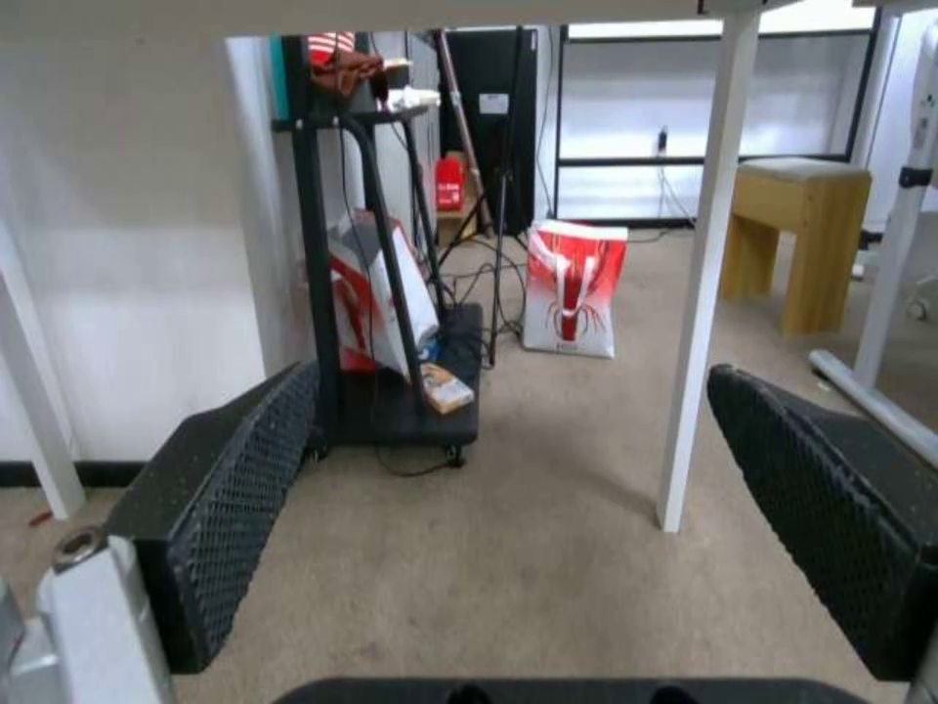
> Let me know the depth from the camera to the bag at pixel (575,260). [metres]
1.44
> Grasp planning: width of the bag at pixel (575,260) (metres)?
0.26
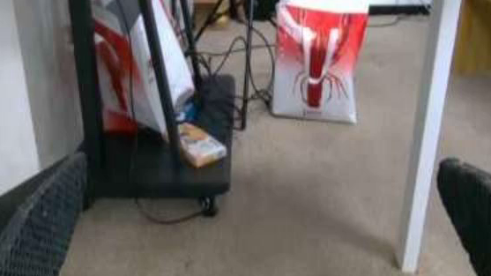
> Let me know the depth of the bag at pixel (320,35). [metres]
1.40
